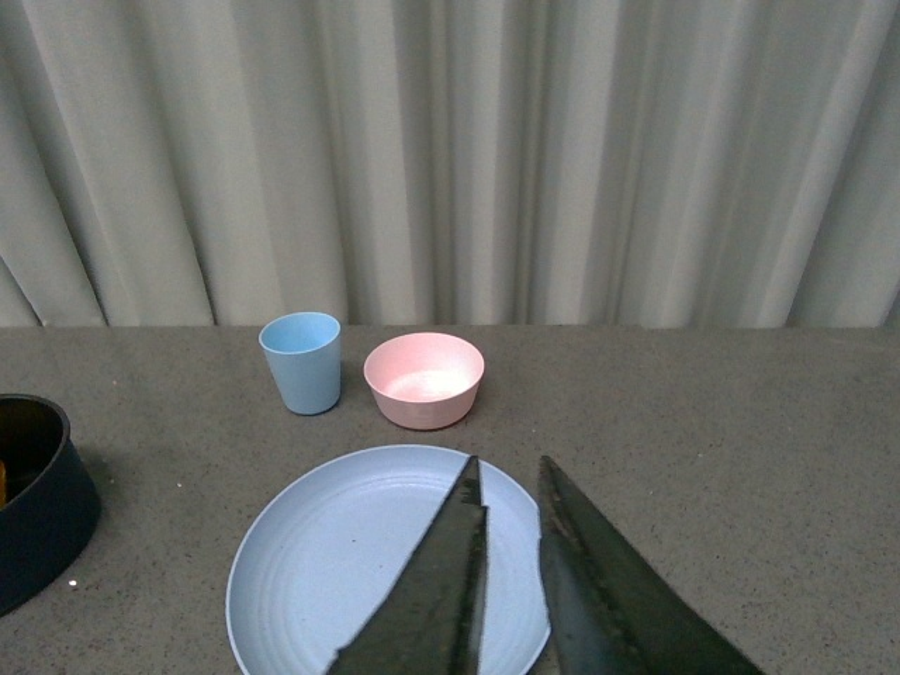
Say how far the tool tip is from the plate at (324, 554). Roughly is fine. Write numbers in words.

Thirty-five centimetres.

